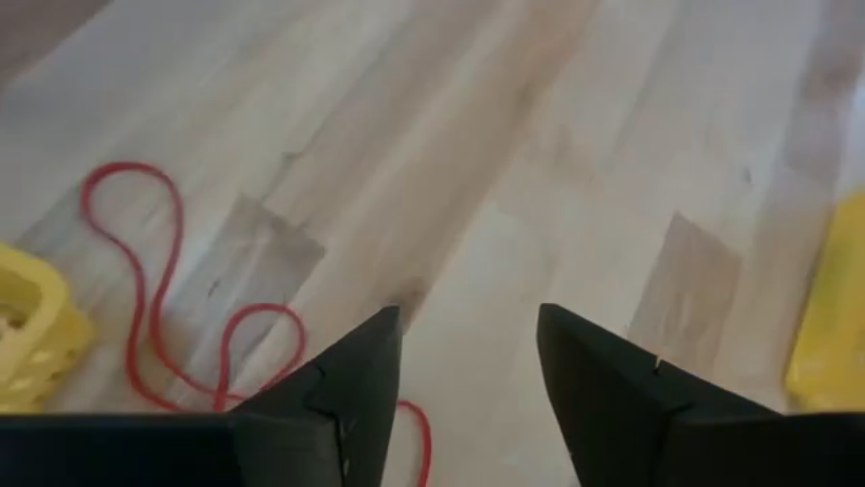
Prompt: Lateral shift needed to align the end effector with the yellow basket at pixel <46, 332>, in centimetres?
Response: left 9.9

